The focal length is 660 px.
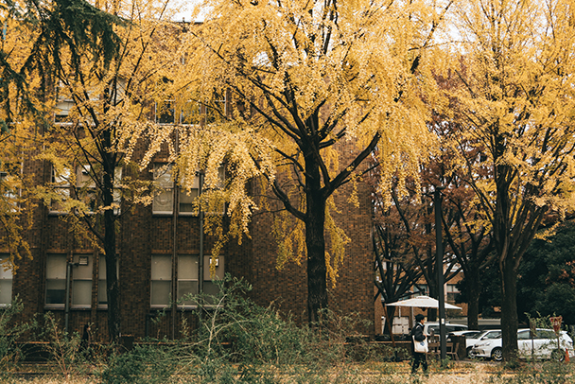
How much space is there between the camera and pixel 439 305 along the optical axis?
24.3 m

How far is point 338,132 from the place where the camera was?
1766 cm

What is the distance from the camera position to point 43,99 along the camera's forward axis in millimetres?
15221

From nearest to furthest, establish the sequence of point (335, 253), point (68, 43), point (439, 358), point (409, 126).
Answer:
point (68, 43), point (409, 126), point (335, 253), point (439, 358)

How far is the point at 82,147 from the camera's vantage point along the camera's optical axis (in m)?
20.5

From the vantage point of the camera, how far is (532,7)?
19952 mm

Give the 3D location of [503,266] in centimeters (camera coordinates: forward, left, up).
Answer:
(2103, -672, -231)

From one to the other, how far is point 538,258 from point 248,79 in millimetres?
27709

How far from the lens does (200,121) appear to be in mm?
17905

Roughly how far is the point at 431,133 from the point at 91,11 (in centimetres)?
840

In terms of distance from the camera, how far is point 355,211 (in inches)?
1120

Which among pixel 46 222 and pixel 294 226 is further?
pixel 46 222

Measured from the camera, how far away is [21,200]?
2075 cm

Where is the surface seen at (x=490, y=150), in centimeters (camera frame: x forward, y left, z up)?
(2056, -618, 126)

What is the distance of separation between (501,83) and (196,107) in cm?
882

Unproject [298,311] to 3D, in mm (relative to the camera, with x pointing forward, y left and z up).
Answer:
(27715, -439, -4991)

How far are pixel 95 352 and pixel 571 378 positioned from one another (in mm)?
9263

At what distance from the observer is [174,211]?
28.1 m

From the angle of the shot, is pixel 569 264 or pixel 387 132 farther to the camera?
pixel 569 264

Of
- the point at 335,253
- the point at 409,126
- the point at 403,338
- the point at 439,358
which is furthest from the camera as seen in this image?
the point at 403,338

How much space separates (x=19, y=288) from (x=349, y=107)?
1803 cm

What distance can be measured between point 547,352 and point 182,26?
1341 centimetres

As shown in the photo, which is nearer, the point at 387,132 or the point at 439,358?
the point at 387,132
